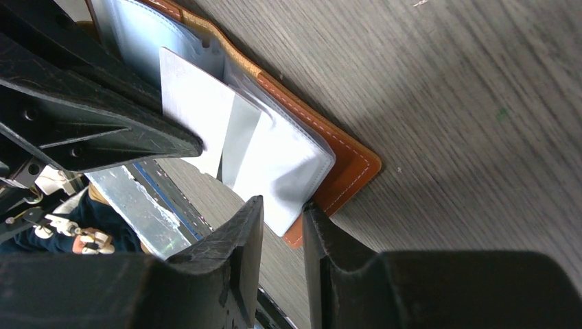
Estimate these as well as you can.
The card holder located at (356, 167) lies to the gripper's right.
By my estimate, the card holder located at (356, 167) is 111 mm from the camera.
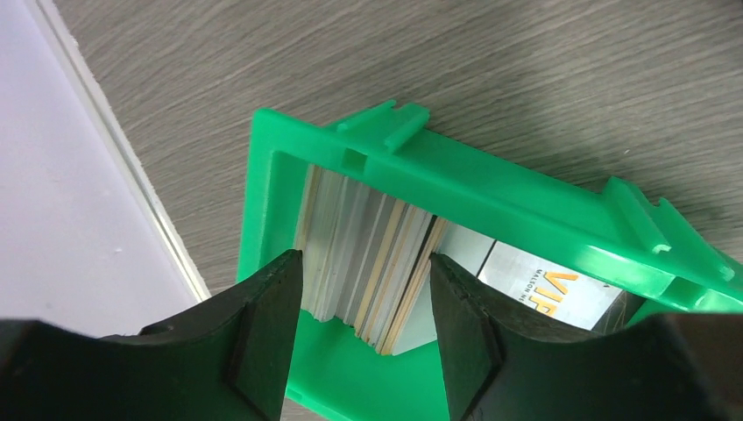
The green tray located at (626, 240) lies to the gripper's right.
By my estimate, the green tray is 103 mm from the camera.
